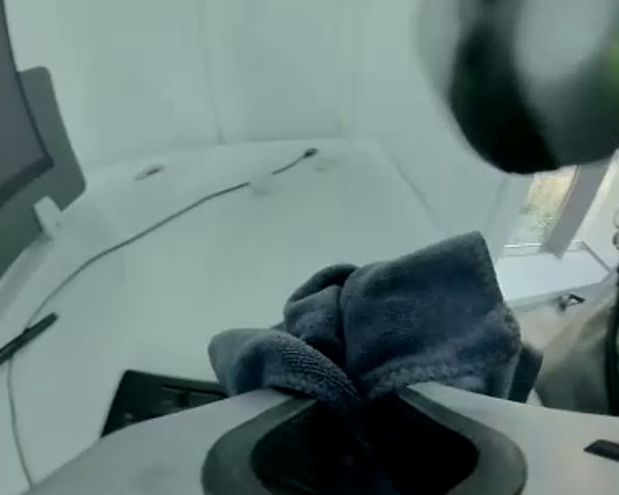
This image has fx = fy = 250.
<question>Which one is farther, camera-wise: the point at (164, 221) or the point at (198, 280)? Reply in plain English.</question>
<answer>The point at (164, 221) is the more distant one.</answer>
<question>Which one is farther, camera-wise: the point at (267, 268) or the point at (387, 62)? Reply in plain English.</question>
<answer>The point at (387, 62) is the more distant one.</answer>
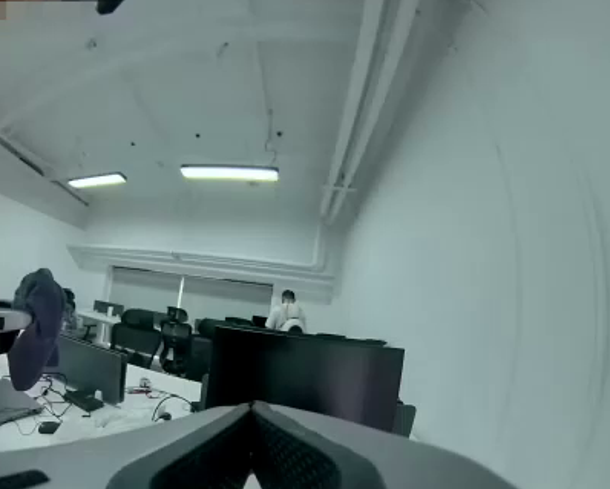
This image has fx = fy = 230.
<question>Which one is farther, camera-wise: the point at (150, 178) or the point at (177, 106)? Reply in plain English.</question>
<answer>The point at (150, 178) is the more distant one.</answer>
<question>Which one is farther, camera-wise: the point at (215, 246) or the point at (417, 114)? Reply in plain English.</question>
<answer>The point at (215, 246) is the more distant one.</answer>
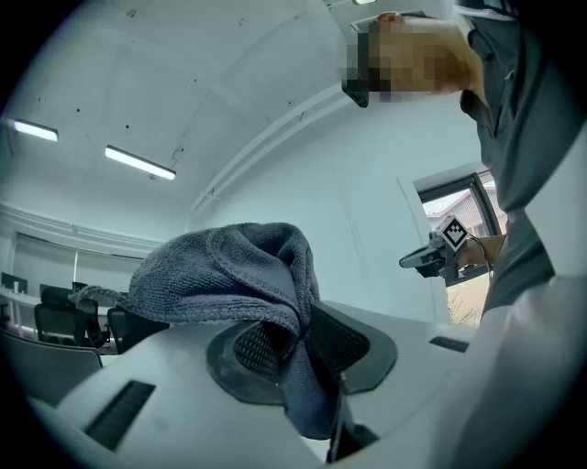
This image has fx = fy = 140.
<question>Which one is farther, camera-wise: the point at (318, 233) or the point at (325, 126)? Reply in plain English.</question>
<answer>The point at (325, 126) is the more distant one.</answer>
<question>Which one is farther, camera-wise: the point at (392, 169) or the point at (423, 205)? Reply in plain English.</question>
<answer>The point at (392, 169) is the more distant one.</answer>
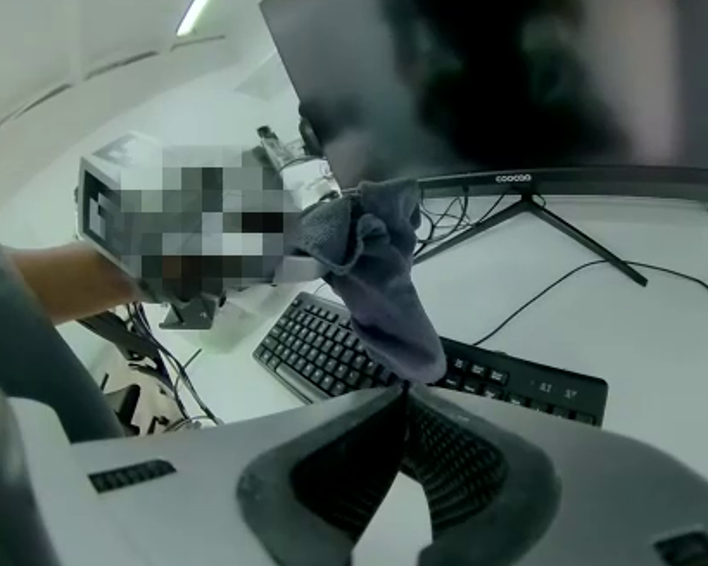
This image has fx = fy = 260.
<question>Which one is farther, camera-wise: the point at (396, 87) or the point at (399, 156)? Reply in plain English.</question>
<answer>The point at (399, 156) is the more distant one.</answer>
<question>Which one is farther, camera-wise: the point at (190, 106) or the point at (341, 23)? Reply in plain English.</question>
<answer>The point at (190, 106) is the more distant one.</answer>
